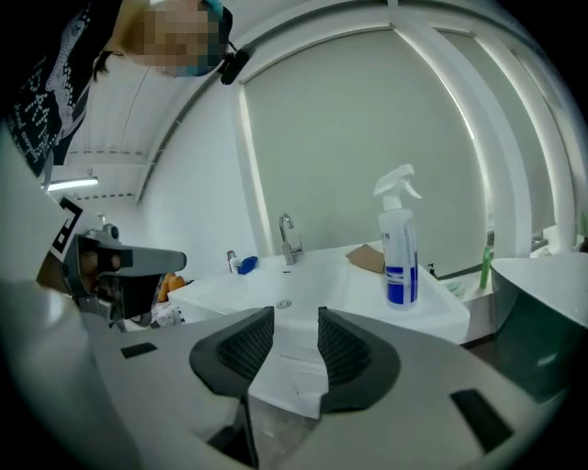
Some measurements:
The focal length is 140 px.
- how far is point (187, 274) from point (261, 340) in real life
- 194.5 cm
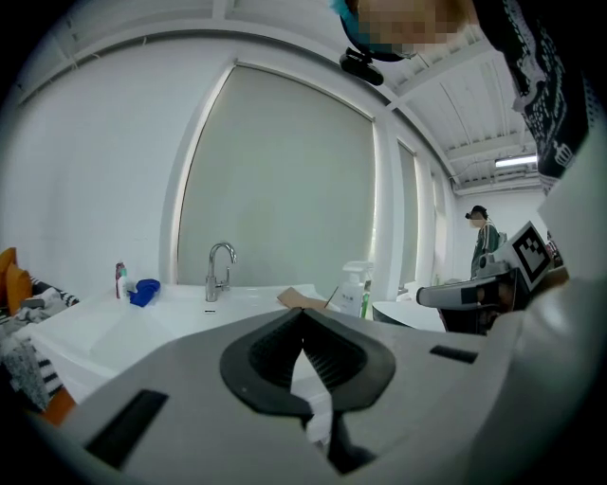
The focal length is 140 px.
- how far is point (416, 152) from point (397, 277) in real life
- 215.4 cm
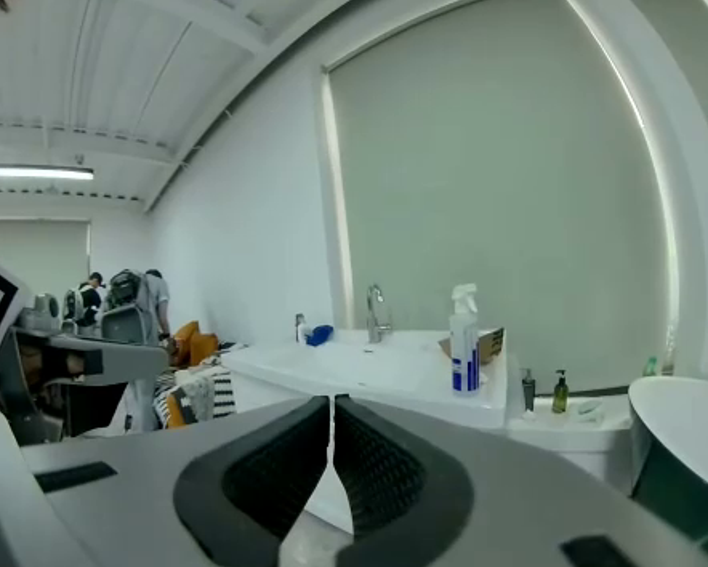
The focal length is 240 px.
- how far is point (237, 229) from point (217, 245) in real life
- 37.1 cm
